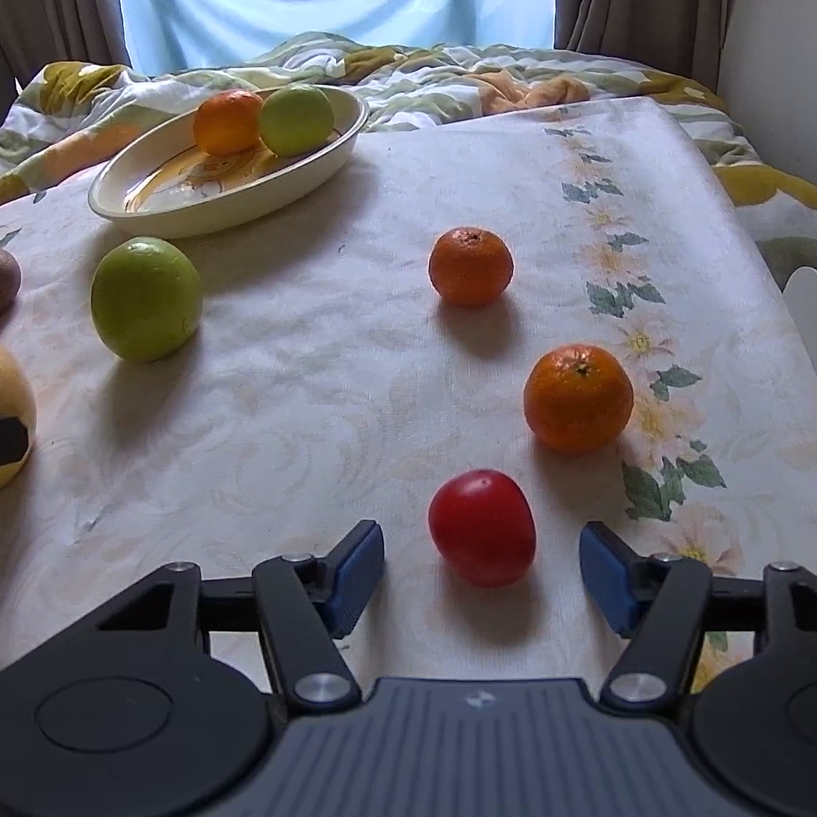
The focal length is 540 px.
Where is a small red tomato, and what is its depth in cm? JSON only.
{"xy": [480, 520], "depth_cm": 14.3}
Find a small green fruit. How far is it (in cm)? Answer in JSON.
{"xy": [296, 119], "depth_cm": 29.8}
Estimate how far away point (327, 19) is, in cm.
119.3
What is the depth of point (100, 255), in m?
0.270
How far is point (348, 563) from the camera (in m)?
0.106
